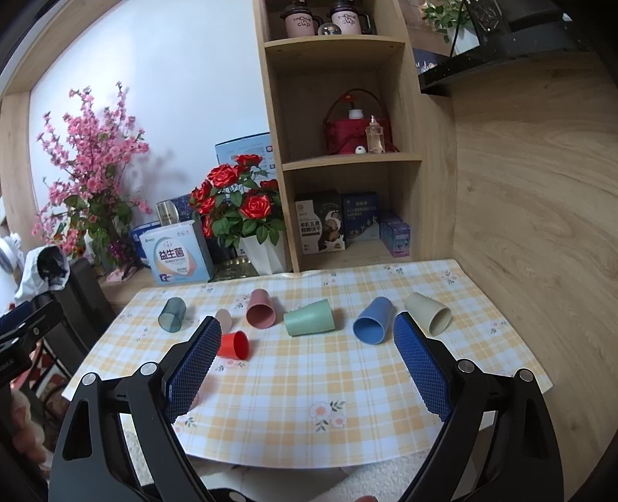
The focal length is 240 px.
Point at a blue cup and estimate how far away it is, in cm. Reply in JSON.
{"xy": [382, 311], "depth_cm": 47.0}
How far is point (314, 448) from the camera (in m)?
0.28
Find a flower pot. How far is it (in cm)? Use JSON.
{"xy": [269, 258], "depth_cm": 74.6}
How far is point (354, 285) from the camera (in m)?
0.68
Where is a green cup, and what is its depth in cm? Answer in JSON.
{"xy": [312, 319], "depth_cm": 49.6}
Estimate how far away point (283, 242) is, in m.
0.75
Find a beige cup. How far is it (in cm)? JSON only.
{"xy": [430, 314], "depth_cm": 43.3}
